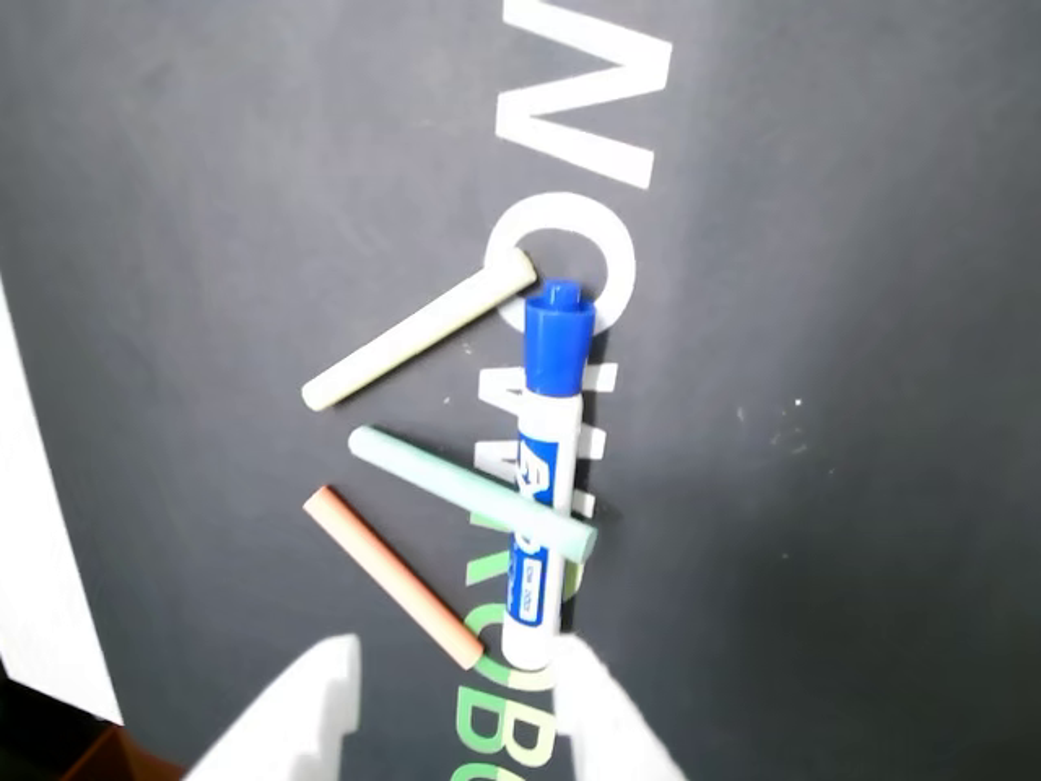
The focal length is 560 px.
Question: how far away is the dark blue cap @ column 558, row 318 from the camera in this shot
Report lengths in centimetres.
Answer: Its depth is about 13.4 cm.

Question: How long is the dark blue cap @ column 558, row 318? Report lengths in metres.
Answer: Looks like 0.029 m.

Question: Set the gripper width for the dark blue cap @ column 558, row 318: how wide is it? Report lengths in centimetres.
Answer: Just about 1.6 cm.

